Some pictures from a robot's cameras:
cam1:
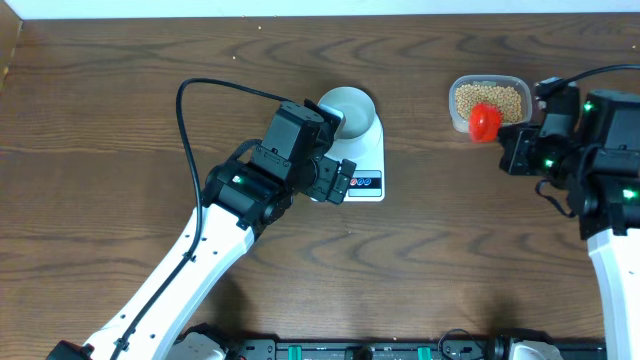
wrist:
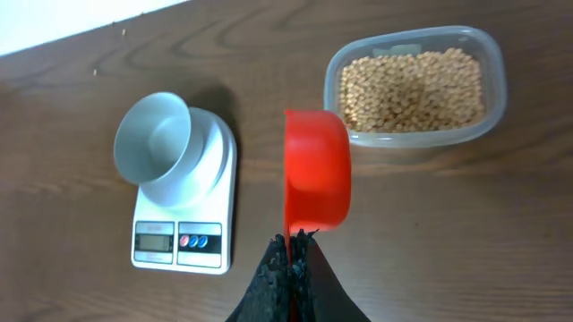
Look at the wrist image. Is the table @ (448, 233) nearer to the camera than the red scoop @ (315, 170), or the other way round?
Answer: red scoop
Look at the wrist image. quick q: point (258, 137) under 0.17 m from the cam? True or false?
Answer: false
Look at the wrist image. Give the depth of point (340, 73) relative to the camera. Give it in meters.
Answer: 0.320
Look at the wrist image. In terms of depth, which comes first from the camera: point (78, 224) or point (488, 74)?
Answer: point (488, 74)
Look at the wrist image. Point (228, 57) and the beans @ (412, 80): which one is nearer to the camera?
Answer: beans @ (412, 80)
